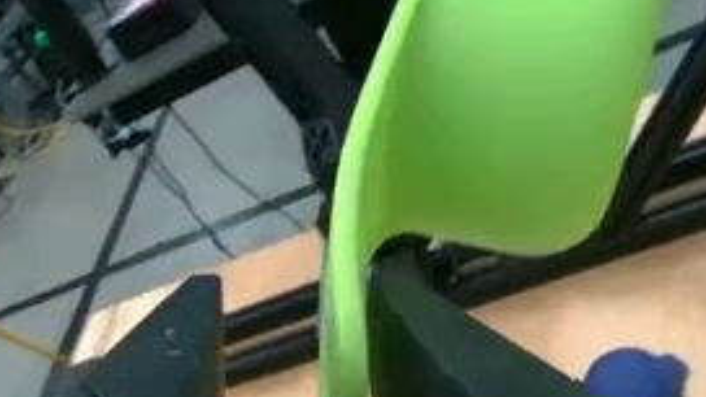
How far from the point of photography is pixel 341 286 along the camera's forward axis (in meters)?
0.107

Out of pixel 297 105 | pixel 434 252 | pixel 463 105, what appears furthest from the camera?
pixel 434 252

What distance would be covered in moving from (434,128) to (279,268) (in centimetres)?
62.8

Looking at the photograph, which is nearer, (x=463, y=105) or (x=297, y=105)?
(x=463, y=105)

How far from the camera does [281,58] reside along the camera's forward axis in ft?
1.833

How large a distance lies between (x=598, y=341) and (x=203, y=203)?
93.94 inches

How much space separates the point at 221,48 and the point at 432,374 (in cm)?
91.4

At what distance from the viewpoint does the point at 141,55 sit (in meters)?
1.019

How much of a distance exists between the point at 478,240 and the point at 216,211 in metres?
2.627

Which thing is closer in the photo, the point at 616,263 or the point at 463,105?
the point at 463,105

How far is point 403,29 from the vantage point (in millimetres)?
139

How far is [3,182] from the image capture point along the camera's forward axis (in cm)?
396.7

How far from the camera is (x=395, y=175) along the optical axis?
0.150 meters

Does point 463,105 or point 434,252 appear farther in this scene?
point 434,252

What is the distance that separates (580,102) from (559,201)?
18mm

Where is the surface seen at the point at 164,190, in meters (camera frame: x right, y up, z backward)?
(-0.703, 0.029, -3.072)

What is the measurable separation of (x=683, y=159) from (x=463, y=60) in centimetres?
51.5

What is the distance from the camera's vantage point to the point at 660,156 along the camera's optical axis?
56.0cm

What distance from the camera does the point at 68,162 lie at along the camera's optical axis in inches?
149.51

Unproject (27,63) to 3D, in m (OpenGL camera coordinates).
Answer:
(-1.808, 0.750, -4.444)

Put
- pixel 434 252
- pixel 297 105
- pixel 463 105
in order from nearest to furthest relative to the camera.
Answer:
pixel 463 105 < pixel 297 105 < pixel 434 252

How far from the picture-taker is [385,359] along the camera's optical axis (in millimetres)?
98

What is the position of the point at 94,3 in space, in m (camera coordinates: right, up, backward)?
(-0.334, 0.252, -1.045)
